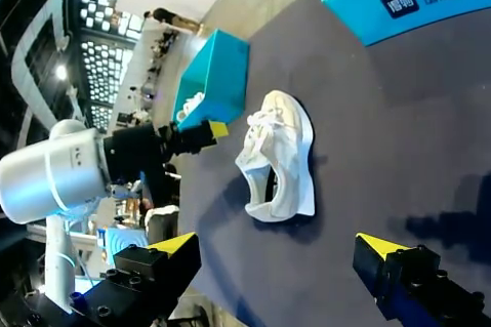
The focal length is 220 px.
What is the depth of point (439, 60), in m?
0.247
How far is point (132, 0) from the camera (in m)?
3.626
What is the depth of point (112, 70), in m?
5.674
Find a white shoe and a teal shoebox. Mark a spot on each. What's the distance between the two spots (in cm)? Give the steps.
White shoe: pixel (280, 134), depth ≈ 39.4 cm
Teal shoebox: pixel (216, 73), depth ≈ 60.0 cm
Offset in the image plane ≈ 28.7 cm
Depth offset = 60.0 − 39.4 = 20.6 cm
Total distance = √(offset in the image plane² + depth offset²) = √(28.7² + 20.6²) = 35.3 cm
